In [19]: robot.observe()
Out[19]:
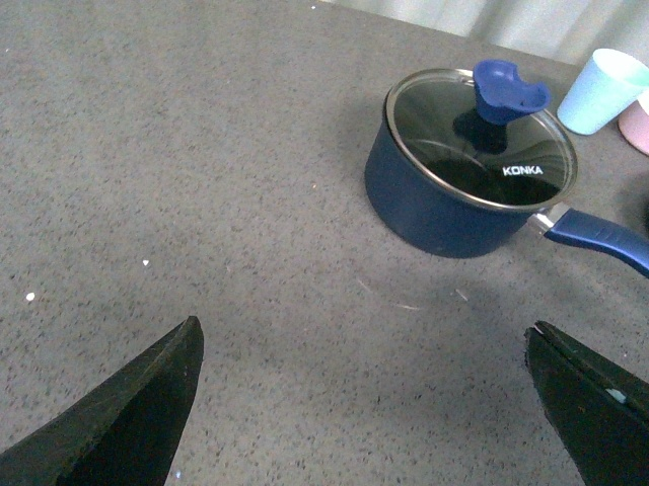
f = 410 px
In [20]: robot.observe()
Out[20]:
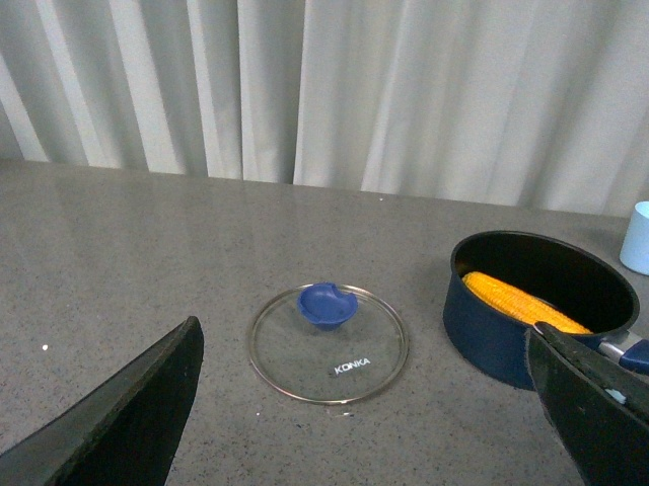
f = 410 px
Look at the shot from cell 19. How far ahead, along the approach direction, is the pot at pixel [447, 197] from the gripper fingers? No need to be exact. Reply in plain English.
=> The remaining forward travel before the fingers are even with the pot at pixel [447, 197] is 20 cm.
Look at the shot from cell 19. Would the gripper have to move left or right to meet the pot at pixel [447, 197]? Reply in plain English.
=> The pot at pixel [447, 197] lies to the gripper's right.
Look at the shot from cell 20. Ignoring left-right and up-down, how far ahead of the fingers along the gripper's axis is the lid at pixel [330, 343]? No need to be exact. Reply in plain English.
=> The approach-axis offset between the TCP and the lid at pixel [330, 343] is 24 cm.
